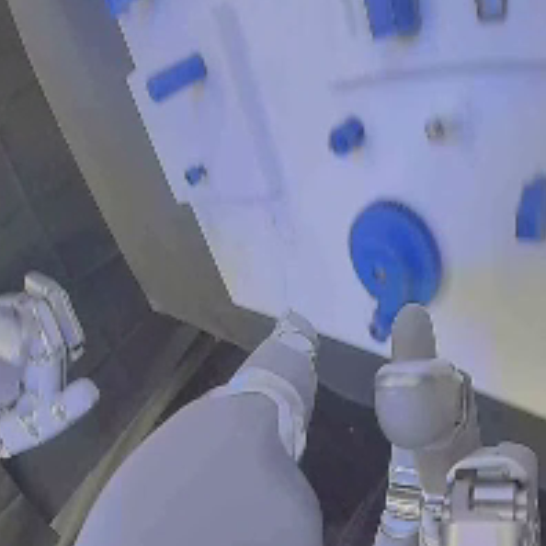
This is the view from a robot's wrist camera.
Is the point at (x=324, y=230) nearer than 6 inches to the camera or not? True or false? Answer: False.
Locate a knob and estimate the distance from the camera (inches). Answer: (x=392, y=257), 8 inches
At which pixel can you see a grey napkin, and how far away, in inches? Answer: I can't spot any grey napkin.
